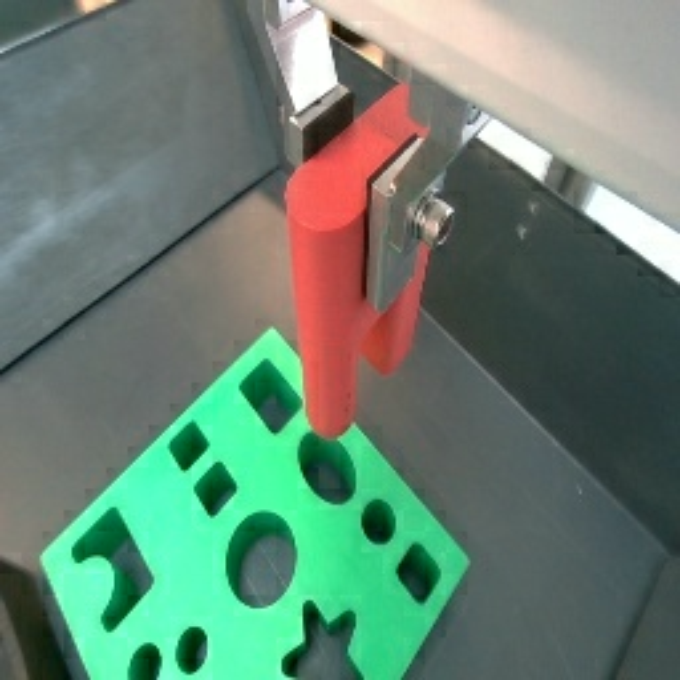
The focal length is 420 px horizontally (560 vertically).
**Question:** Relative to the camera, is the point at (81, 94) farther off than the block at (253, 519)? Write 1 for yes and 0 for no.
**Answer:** 1

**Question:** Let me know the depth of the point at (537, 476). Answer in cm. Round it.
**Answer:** about 39 cm

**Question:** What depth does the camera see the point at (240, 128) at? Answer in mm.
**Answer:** about 548 mm

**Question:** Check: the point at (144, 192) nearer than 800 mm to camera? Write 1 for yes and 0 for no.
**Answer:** 1

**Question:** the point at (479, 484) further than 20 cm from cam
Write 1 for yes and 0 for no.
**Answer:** 1

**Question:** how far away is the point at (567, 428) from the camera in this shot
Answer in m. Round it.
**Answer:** about 0.40 m

